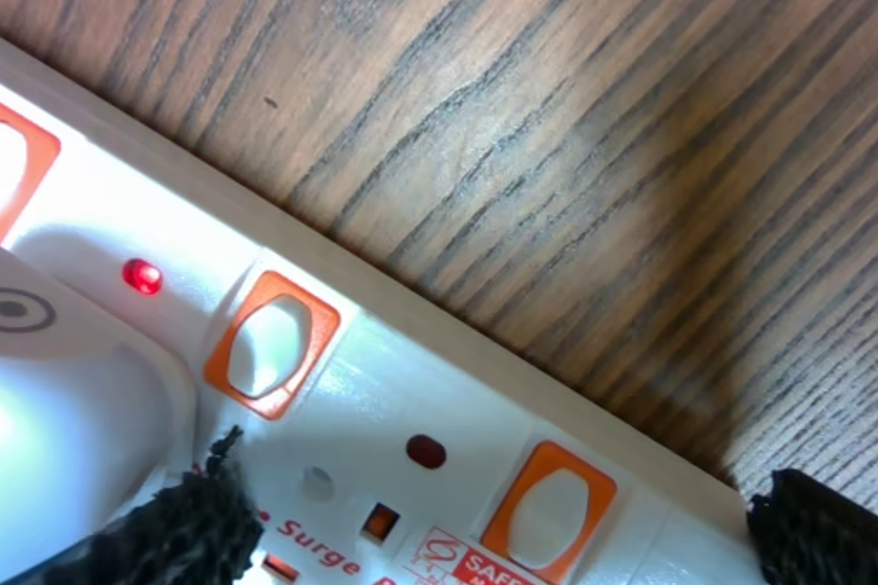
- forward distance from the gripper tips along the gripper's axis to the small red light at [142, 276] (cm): 1
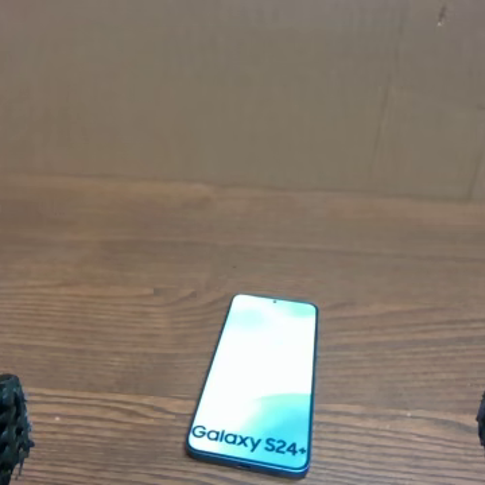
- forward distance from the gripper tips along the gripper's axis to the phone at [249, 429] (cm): 12
